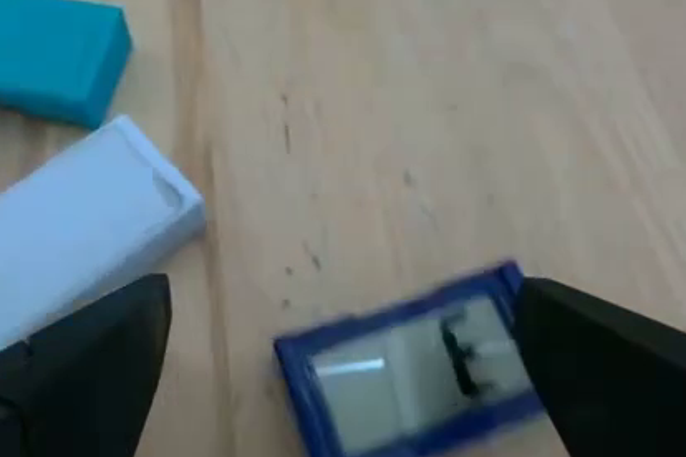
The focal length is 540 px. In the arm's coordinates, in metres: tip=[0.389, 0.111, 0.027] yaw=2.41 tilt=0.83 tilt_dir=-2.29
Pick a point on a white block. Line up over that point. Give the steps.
White block: pixel (53, 259)
Going straight down, the gripper lands at: (335, 313)
Offset right in the image ≈ -0.065 m
Offset up in the image ≈ 0.011 m
Image right, in the arm's axes = (cos(yaw), sin(yaw)) = (cos(2.41), sin(2.41)) = (-0.744, 0.668)
Image up, in the arm's axes = (-sin(yaw), cos(yaw)) = (-0.668, -0.744)
Move = offset right * image right + offset up * image up = -0.065 * (-0.744, 0.668) + 0.011 * (-0.668, -0.744) = (0.041, -0.052) m
Goal = tip + move = (0.389, 0.111) + (0.041, -0.052) = (0.430, 0.059) m
Length of the move = sqrt(0.041^2 + (-0.052)^2) = 0.066 m
Already lined up (within 0.02 m)? 0.066 >= 0.02, so no
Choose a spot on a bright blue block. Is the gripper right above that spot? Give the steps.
Bright blue block: pixel (4, 48)
Going straight down, the gripper lands at: (335, 313)
Offset right in the image ≈ -0.088 m
Offset up in the image ≈ 0.070 m
Image right, in the arm's axes = (cos(yaw), sin(yaw)) = (cos(2.41), sin(2.41)) = (-0.744, 0.668)
Image up, in the arm's axes = (-sin(yaw), cos(yaw)) = (-0.668, -0.744)
Move = offset right * image right + offset up * image up = -0.088 * (-0.744, 0.668) + 0.070 * (-0.668, -0.744) = (0.019, -0.111) m
Goal = tip + move = (0.389, 0.111) + (0.019, -0.111) = (0.408, 0.000) m
Length of the move = sqrt(0.019^2 + (-0.111)^2) = 0.113 m
Lined up (within 0.02 m)? 0.113 >= 0.02, so no
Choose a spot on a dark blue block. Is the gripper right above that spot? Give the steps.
Dark blue block: pixel (418, 375)
Going straight down, the gripper lands at: (335, 313)
Offset right in the image ≈ 0.018 m
Offset up in the image ≈ -0.014 m
Image right, in the arm's axes = (cos(yaw), sin(yaw)) = (cos(2.41), sin(2.41)) = (-0.744, 0.668)
Image up, in the arm's axes = (-sin(yaw), cos(yaw)) = (-0.668, -0.744)
Move = offset right * image right + offset up * image up = 0.018 * (-0.744, 0.668) + (-0.014) * (-0.668, -0.744) = (-0.004, 0.022) m
Goal = tip + move = (0.389, 0.111) + (-0.004, 0.022) = (0.385, 0.133) m
Length of the move = sqrt((-0.004)^2 + 0.022^2) = 0.022 m
Lined up (within 0.02 m)? 0.022 >= 0.02, so no
